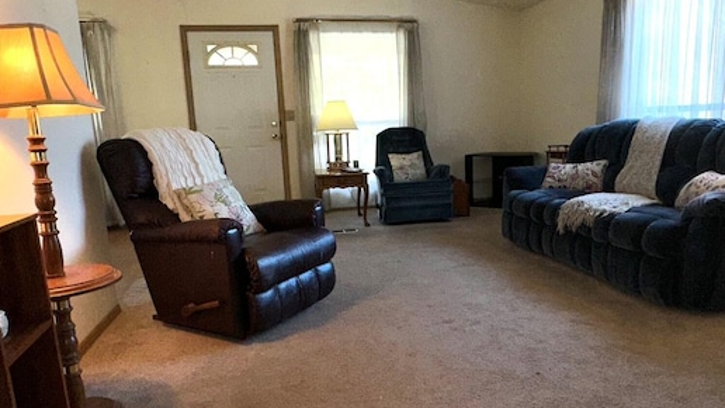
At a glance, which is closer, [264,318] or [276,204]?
[264,318]

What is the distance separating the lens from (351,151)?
592 centimetres

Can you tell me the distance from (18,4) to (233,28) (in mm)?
3593

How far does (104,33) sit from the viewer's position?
5385mm

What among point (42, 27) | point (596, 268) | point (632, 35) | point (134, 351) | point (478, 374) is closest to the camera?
point (42, 27)

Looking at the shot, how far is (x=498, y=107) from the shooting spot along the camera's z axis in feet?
20.4

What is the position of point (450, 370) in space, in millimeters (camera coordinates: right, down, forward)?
(354, 668, 2035)

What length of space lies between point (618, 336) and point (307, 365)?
138 cm

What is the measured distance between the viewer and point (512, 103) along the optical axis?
624 cm

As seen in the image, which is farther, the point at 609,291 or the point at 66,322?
the point at 609,291

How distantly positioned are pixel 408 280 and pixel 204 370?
56.7 inches

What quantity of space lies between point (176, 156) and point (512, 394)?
211 centimetres

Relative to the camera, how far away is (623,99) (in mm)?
4208

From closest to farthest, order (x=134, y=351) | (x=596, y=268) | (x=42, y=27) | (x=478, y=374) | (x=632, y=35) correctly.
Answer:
(x=42, y=27)
(x=478, y=374)
(x=134, y=351)
(x=596, y=268)
(x=632, y=35)

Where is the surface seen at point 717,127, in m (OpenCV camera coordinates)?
(2.13, -0.46, 2.97)

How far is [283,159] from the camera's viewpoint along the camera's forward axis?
586 cm

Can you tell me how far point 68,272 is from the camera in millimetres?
1885

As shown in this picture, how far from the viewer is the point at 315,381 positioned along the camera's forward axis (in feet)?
6.63

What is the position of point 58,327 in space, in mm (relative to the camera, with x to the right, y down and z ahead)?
(-1042, 423, 1834)

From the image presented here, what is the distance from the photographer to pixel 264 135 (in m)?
5.80

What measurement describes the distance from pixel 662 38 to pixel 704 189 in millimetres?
1640

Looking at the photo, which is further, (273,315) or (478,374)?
(273,315)

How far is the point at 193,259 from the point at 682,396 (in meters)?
2.06
